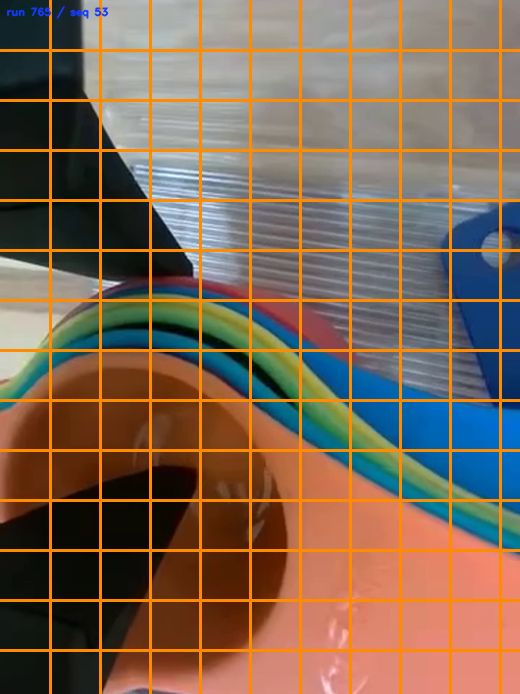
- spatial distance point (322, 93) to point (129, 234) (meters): 0.095
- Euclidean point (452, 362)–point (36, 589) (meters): 0.119
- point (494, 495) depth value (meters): 0.071
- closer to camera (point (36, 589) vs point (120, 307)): point (36, 589)
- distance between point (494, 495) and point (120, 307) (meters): 0.070
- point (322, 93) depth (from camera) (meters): 0.135
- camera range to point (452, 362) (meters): 0.140
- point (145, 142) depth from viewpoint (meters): 0.151
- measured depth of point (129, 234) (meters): 0.071
